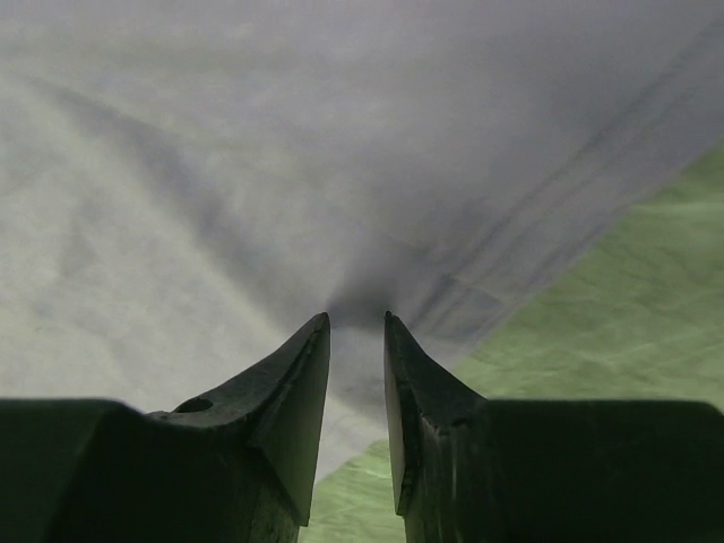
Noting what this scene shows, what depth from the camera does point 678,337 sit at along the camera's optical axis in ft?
0.493

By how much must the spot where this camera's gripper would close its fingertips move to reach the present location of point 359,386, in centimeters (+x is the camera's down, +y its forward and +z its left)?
(3.0, 3.5, 0.0)

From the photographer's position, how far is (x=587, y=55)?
0.313ft

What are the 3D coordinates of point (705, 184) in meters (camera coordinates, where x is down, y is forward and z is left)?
(-0.022, 0.113, -0.086)

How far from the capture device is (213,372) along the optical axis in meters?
0.186

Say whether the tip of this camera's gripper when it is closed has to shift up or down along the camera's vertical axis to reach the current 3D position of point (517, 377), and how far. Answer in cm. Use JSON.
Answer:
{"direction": "down", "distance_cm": 2.3}

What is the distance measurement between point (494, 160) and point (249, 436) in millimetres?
87

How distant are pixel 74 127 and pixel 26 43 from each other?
0.020 metres

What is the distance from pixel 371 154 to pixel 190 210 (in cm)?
5.8

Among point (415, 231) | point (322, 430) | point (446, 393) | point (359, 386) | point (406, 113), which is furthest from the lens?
point (322, 430)

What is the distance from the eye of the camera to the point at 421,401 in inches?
3.06

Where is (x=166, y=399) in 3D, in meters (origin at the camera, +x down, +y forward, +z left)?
(0.060, 0.204, 0.094)

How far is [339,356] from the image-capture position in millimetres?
172

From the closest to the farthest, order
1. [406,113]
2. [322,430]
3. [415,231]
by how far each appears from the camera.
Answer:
[406,113], [415,231], [322,430]

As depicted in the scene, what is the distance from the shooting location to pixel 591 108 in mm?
102

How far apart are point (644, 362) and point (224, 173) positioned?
0.157 metres

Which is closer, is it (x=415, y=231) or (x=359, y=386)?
(x=415, y=231)

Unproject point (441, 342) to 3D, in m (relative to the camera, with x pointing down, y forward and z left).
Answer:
(0.027, 0.162, -0.026)

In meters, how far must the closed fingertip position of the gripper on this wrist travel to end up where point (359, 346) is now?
0.021

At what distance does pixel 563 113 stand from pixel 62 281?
170 mm

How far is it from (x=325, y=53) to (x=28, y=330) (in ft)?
0.549

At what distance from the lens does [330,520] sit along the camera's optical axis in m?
0.284

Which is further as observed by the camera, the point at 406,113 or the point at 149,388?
the point at 149,388

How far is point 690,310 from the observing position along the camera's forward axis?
0.465ft

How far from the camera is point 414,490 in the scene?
5.8 cm

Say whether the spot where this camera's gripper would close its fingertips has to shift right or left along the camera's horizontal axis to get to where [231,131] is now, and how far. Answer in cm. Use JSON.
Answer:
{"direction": "left", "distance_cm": 3.1}

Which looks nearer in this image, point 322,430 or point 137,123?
point 137,123
